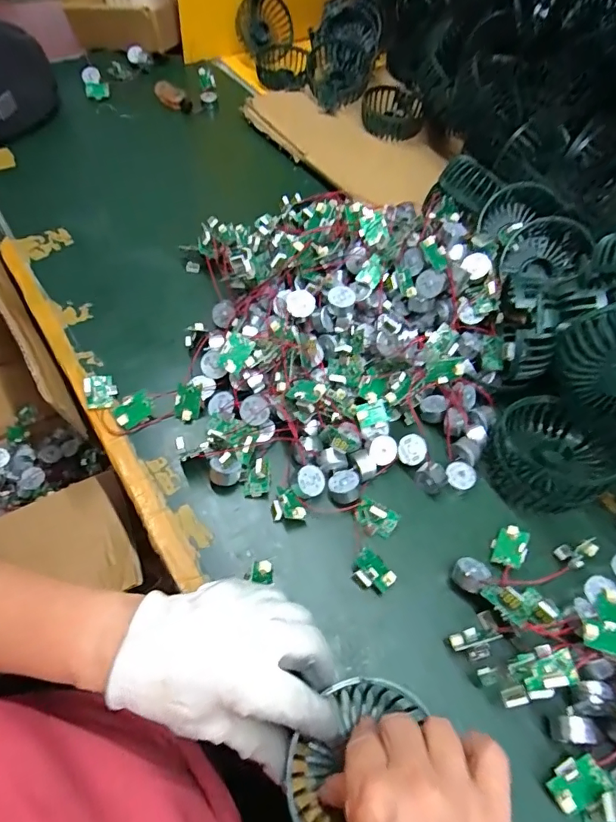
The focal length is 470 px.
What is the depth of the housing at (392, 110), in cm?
64.2
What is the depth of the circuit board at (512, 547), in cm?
35.0
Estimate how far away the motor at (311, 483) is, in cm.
36.2
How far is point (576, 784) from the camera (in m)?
0.267
